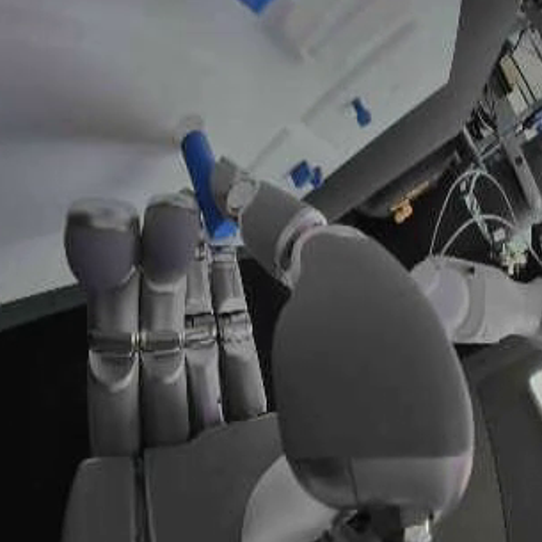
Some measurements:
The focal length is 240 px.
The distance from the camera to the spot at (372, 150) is 0.351 meters.
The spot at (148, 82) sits 0.091 meters from the camera.
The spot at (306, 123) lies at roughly 0.193 meters from the camera.
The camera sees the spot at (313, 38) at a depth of 0.116 meters.
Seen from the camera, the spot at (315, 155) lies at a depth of 0.255 meters.
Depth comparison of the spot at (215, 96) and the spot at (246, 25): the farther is the spot at (215, 96).
